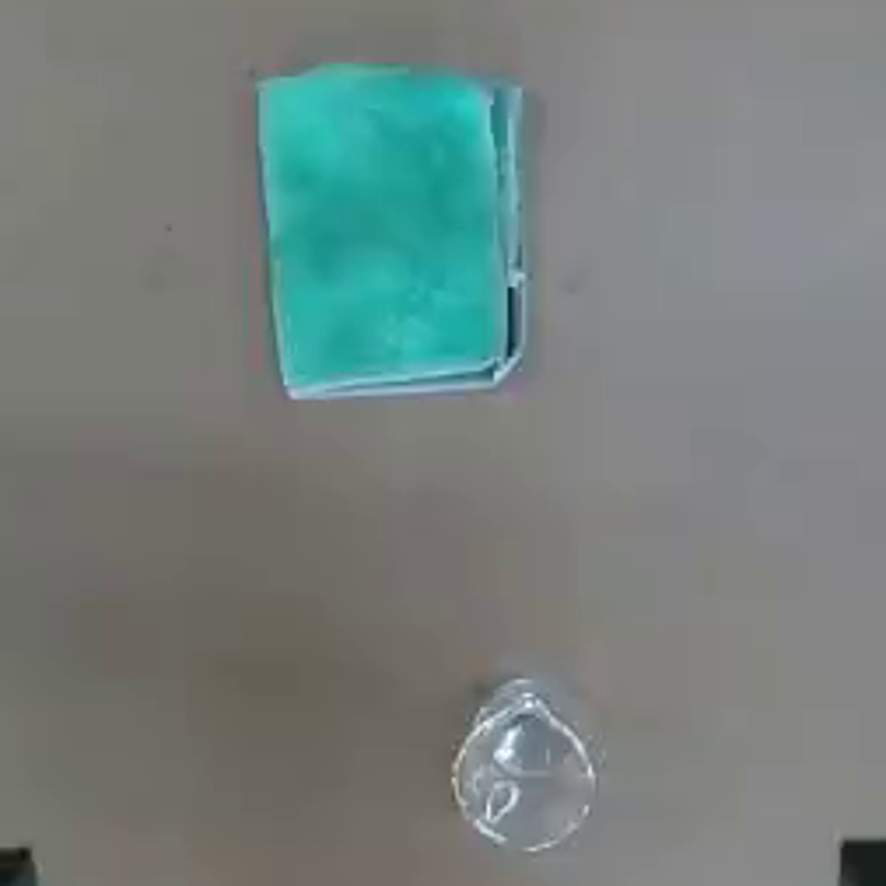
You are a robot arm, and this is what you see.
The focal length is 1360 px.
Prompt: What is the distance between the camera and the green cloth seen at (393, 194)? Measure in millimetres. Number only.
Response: 618

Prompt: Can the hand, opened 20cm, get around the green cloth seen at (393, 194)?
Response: yes

